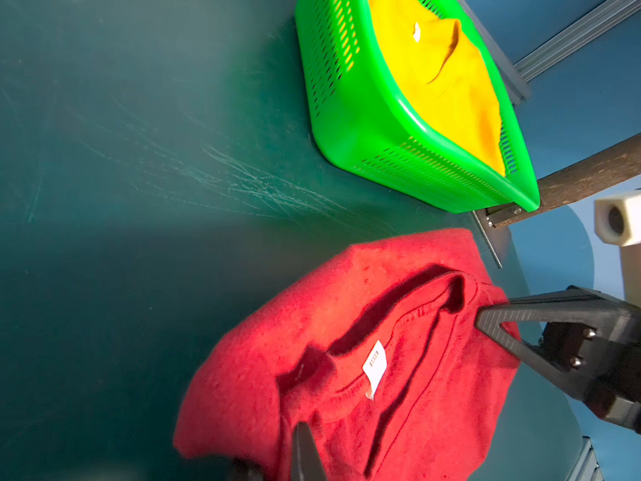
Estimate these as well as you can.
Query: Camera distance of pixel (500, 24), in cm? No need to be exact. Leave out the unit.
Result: 66
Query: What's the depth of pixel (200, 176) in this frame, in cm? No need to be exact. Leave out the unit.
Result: 18
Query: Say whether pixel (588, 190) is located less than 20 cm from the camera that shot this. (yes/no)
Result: No.
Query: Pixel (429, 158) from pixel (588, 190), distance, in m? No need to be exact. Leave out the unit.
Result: 0.39
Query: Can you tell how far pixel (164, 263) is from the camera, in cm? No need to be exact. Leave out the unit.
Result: 15
